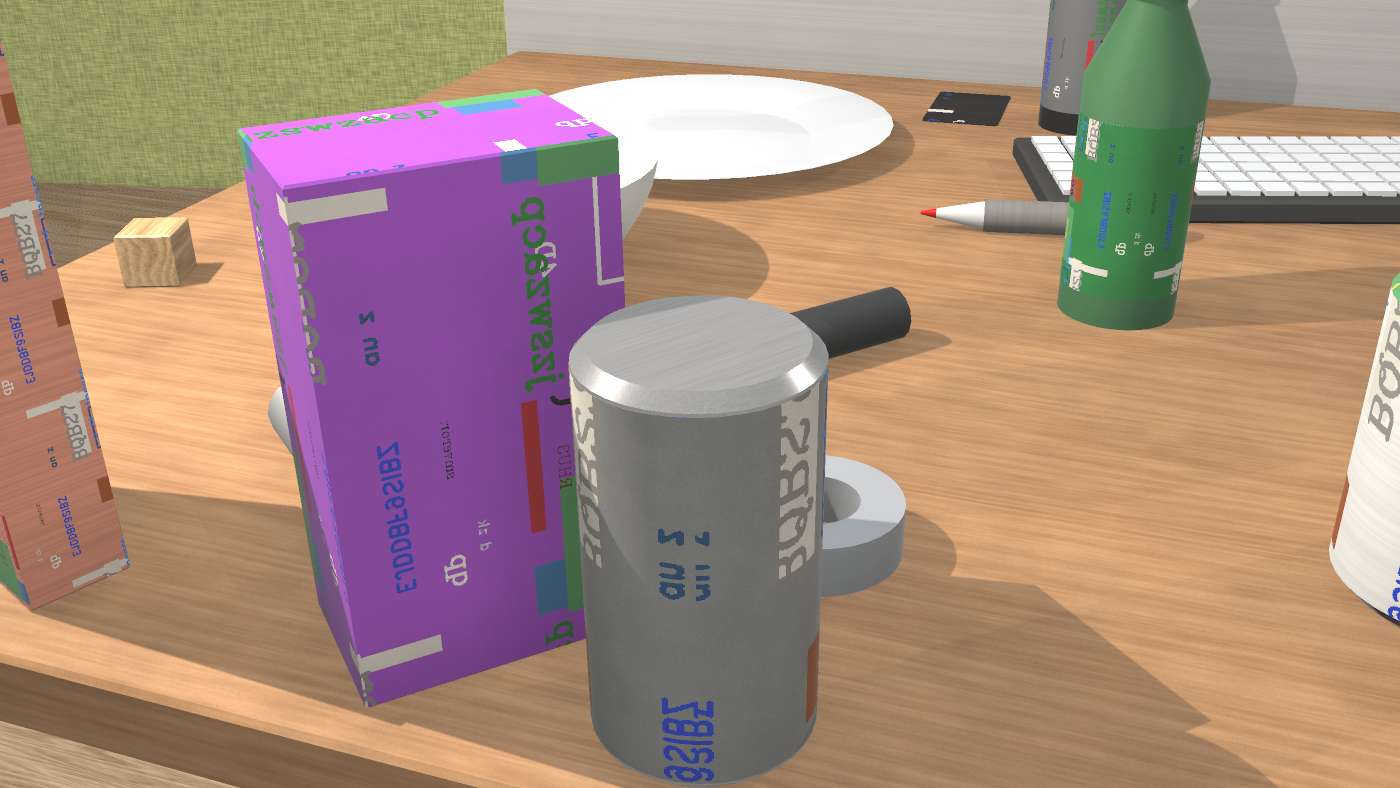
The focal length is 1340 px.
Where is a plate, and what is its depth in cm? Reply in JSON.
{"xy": [736, 122], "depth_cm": 95.5}
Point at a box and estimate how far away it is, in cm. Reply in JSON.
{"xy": [437, 368], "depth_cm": 36.4}
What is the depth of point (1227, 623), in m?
0.43
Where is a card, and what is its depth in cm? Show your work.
Position in the image: (967, 108)
Edges: (931, 106), (1003, 111)
Size in the image = sqrt((1003 - 931)^2 + (111 - 106)^2) = 72 px
Real size ≈ 5.3 cm
Distance from the camera = focal length * real size / size in the image = 1340 * 5.3 / 72 = 98.6 cm
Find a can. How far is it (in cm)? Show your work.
Position in the image: (701, 533)
Edges: (579, 537), (822, 545)
Size in the image = sqrt((822 - 579)^2 + (545 - 537)^2) = 243 px
Real size ≈ 6.3 cm
Distance from the camera = focal length * real size / size in the image = 1340 * 6.3 / 243 = 34.7 cm
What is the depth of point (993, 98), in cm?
101.8
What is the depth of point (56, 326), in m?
0.42
